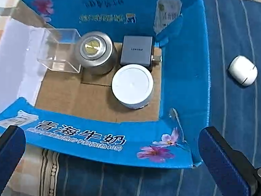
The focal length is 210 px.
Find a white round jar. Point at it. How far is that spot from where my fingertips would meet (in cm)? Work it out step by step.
Where the fingertips would meet: pixel (113, 125), depth ≈ 12.9 cm
White round jar: pixel (132, 87), depth ≈ 33.9 cm
Forward = object depth − fingertip depth = 33.9 − 12.9 = 21.0 cm
Right of the fingertips ≈ 3.4 cm
Down from the fingertips ≈ -0.5 cm
Straight-line distance = √(forward² + right² + down²) = √(21.0² + 3.4² + (-0.5)²) = 21.3 cm
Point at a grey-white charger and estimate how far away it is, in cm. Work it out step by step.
Pixel: (136, 49)
Opposite edges: (121, 50), (152, 52)
Size in the image = √((152 − 121)² + (52 − 50)²) = 31 px
True size ≈ 5.4 cm
Depth = focal length × true size ÷ size in the image = 210 × 5.4 ÷ 31 = 36.6 cm
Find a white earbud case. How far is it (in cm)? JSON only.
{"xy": [243, 70], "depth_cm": 33.2}
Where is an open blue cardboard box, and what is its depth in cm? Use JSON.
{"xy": [79, 136], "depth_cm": 30.7}
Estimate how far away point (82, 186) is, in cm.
34.0
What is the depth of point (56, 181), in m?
0.352
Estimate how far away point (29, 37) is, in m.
0.410
